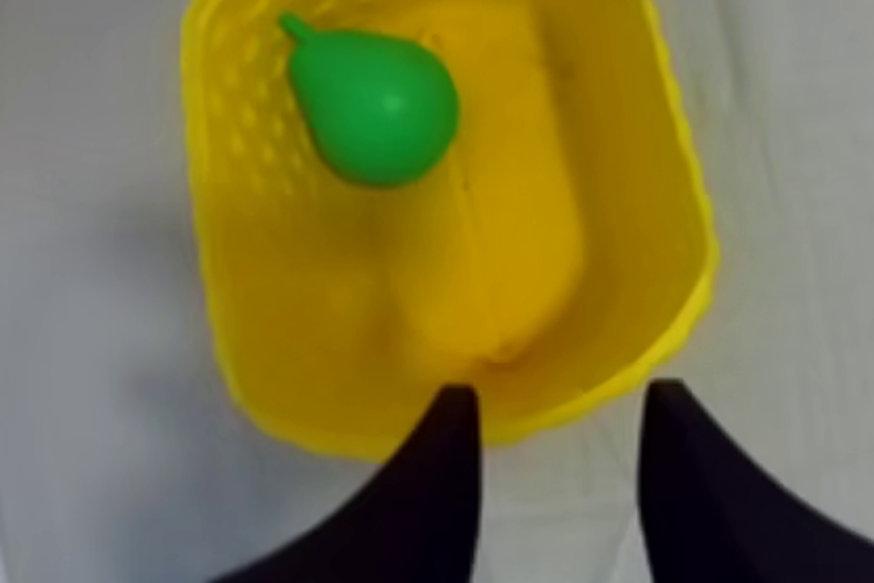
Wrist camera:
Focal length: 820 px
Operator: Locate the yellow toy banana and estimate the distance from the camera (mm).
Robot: not found
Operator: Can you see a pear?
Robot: yes
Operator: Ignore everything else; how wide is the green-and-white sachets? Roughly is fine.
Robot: not in the image
